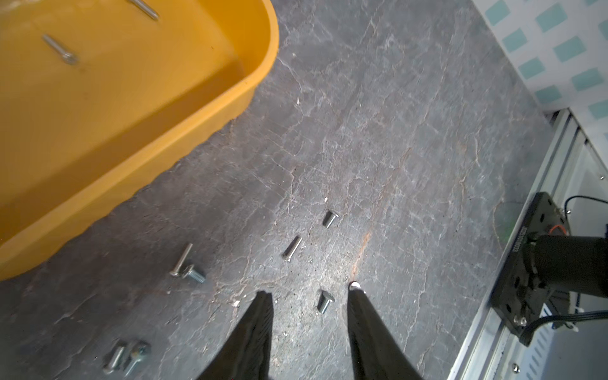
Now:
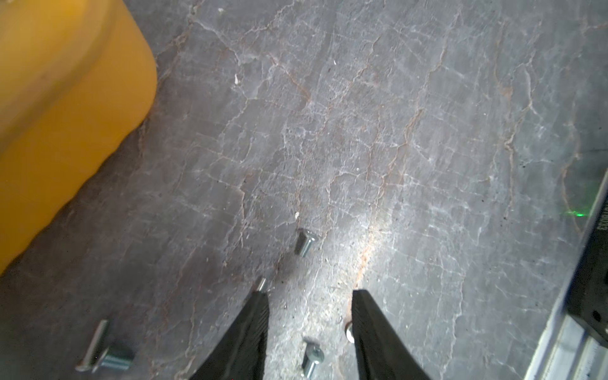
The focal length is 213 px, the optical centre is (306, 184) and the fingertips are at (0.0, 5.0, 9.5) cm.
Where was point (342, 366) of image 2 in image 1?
[344, 313]
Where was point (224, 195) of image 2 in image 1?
[281, 176]
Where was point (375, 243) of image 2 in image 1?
[374, 230]
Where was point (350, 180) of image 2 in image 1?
[362, 183]
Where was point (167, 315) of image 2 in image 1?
[232, 251]
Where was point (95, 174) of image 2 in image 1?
[202, 142]
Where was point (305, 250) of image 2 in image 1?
[329, 224]
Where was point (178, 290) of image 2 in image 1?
[241, 234]
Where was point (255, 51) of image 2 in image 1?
[312, 85]
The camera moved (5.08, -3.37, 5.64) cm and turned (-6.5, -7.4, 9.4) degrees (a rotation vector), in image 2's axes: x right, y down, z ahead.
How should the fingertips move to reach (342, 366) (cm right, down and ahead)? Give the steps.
Match in image 1: (344, 313)
Lens distortion: small
With the camera's turn undone = (344, 313) rotated by (6.5, 7.4, -9.4) degrees = (389, 276)
Disparity in y = 276 - 366 = -90 px
Pixels from centre = 276 - 184 = 92 px
Depth = (focal length * move down - pixels from centre * move ahead) / disparity = (213 * (-3.37) - 92 * 5.64) / (-90) = (-717.81 - 518.88) / (-90) = -1236.69 / (-90) = 13.7 cm
Right of the camera: about 2.3 cm
Down from the camera: about 11.0 cm
From the fingertips = (right, down, depth) - fingertips = (2.3, 11.0, 13.7) - (0.0, 5.0, 9.5) = (2.3, 6.0, 4.2) cm
Between the fingers? no
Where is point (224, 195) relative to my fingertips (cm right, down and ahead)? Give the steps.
Match in image 1: (281, 176)
Lens distortion: small
With the camera's turn undone = (281, 176) rotated by (6.5, 7.4, -9.4) degrees = (305, 154)
Disparity in x = 305 - 224 = 81 px
Pixels from centre = 305 - 306 = -1 px
Depth = (focal length * move right - pixels from centre * move ahead) / disparity = (213 * 5.08 - (-1) * 5.64) / 81 = (1082.04 - (-5.64)) / 81 = 1087.68 / 81 = 13.4 cm
Right of the camera = (x - centre x) * depth / focal length = (224 - 306) * 13.4 / 213 = -5.2 cm
Down from the camera = (y - centre y) * depth / focal length = (195 - 184) * 13.4 / 213 = 0.7 cm
From the fingertips = (right, down, depth) - fingertips = (-5.2, 0.7, 13.4) - (0.0, 5.0, 9.5) = (-5.2, -4.3, 3.9) cm
Between the fingers? no
